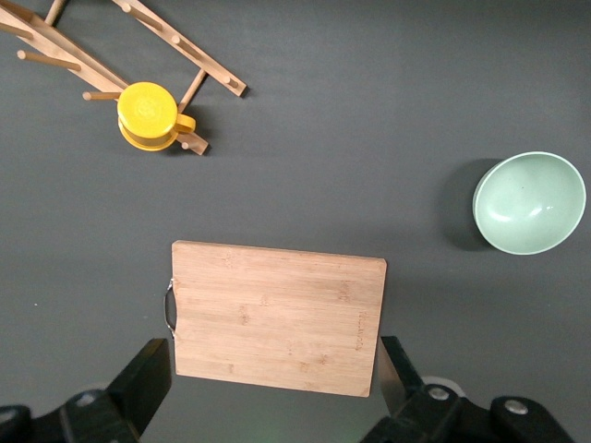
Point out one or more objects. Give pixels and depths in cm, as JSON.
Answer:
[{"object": "yellow cup", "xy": [149, 115], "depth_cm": 42.3}, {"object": "cutting board", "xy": [277, 316], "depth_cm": 56.7}, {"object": "bowl", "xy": [529, 202], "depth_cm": 49.9}, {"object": "wooden rack", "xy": [157, 32], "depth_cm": 45.7}]

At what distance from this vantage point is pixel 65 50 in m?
0.448

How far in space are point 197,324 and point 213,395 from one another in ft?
0.475

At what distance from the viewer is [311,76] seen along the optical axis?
0.495 meters

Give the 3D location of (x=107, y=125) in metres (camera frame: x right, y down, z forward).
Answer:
(-0.288, -0.152, 0.536)

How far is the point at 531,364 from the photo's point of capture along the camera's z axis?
22.14 inches

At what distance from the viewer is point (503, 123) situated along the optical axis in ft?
1.597

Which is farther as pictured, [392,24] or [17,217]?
[17,217]

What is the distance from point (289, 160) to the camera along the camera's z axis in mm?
525

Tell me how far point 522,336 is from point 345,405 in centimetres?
30.5

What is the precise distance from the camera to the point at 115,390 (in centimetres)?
11.4

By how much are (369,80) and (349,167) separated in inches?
4.77

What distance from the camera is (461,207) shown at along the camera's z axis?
518 millimetres

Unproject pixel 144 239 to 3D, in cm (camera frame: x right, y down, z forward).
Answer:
(-24.7, 2.3, 57.3)

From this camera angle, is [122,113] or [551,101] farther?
[551,101]

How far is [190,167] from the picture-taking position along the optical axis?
0.540 m

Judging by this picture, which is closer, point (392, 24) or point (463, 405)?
point (463, 405)

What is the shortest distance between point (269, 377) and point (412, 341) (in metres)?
0.242
